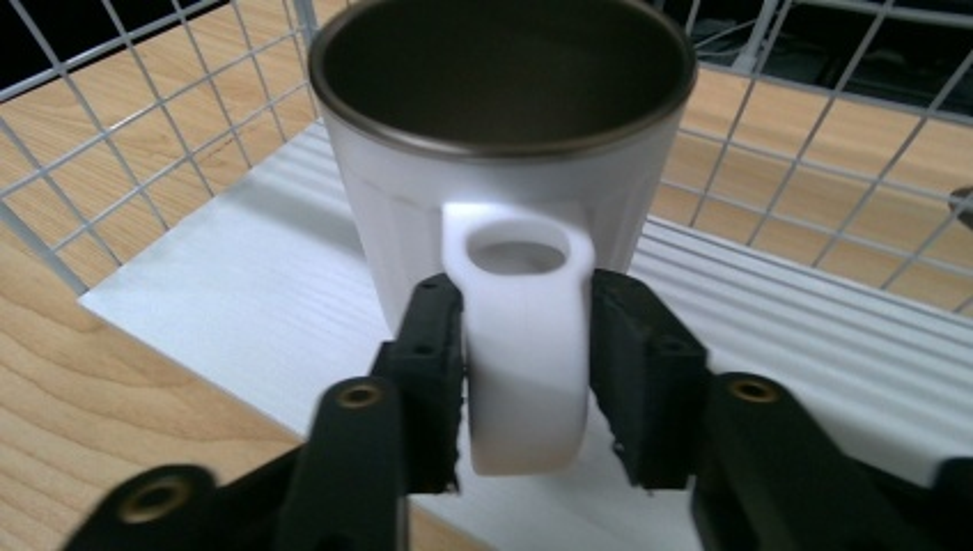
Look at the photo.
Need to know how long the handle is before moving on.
About 4.4 cm
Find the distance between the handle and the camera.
About 8.6 cm
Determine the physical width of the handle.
About 1.8 cm
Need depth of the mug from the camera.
About 16.4 cm
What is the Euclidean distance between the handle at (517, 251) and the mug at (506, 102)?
About 9.4 cm
